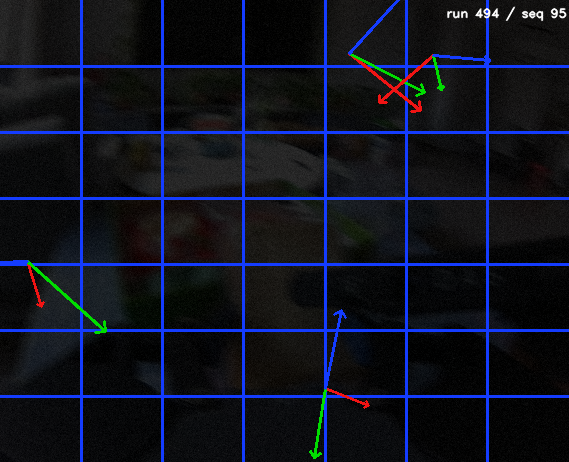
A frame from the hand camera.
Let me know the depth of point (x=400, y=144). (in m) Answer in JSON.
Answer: {"answer_m": 2.69}
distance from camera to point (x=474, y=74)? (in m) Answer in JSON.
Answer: {"answer_m": 3.49}
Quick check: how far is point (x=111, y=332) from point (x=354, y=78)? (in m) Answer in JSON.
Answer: {"answer_m": 3.31}
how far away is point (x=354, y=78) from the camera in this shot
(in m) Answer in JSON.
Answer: {"answer_m": 2.85}
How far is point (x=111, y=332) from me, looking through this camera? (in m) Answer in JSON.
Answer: {"answer_m": 0.08}
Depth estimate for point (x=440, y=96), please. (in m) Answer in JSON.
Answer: {"answer_m": 3.61}
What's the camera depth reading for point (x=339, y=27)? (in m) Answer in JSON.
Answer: {"answer_m": 2.48}
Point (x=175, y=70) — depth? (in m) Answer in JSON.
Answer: {"answer_m": 2.13}
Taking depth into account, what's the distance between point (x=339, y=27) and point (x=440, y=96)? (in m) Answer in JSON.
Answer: {"answer_m": 2.02}
